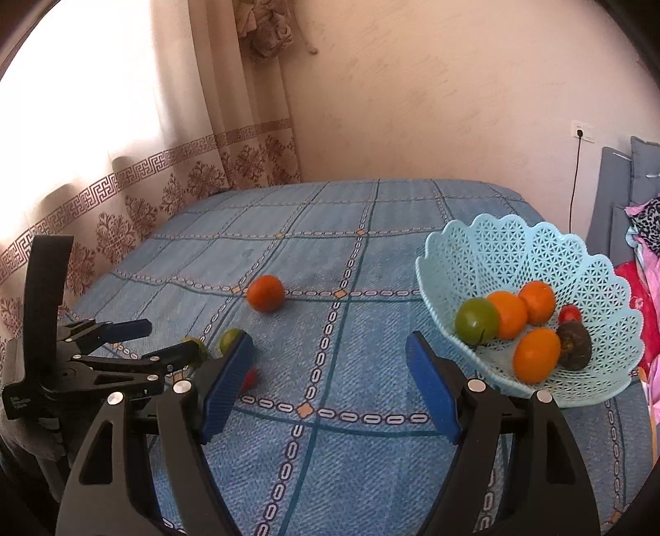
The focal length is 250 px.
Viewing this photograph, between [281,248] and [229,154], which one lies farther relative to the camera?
[229,154]

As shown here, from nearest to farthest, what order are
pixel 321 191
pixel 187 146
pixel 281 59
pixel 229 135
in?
1. pixel 321 191
2. pixel 187 146
3. pixel 229 135
4. pixel 281 59

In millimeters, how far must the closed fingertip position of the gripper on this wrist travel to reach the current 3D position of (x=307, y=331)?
101

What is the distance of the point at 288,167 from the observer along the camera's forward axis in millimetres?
1201

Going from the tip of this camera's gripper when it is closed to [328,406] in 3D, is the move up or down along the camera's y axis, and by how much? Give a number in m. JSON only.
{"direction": "down", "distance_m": 0.060}

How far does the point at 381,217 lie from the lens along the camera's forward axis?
0.39 m

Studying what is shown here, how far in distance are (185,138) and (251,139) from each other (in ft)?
0.89

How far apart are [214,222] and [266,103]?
874 millimetres

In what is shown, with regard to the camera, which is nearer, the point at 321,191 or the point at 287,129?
the point at 321,191

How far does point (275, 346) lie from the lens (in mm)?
217

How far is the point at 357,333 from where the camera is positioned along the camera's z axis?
215 mm

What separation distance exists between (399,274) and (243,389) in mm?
192

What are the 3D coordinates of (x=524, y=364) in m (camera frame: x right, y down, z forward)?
(0.130, 0.062, 0.121)

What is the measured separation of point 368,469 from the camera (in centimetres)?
12.0

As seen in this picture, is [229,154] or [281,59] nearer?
[229,154]

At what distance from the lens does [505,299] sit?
0.16m

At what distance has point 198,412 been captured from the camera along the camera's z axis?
64 millimetres

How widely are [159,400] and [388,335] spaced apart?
18.0cm

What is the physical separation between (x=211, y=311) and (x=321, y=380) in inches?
6.17

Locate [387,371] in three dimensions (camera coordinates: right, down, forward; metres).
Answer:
(0.046, 0.076, 0.178)

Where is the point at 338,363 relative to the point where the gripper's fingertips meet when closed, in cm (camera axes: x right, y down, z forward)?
(0.7, 3.7, 6.4)

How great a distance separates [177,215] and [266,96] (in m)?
0.80

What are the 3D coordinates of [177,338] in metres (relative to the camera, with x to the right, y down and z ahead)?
(-0.163, 0.074, 0.236)

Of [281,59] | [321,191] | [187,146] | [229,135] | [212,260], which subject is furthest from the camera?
[281,59]

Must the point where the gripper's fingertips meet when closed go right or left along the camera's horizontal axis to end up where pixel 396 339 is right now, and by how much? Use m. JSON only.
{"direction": "right", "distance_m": 0.057}

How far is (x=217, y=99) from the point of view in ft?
2.11

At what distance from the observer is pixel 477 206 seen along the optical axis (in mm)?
358
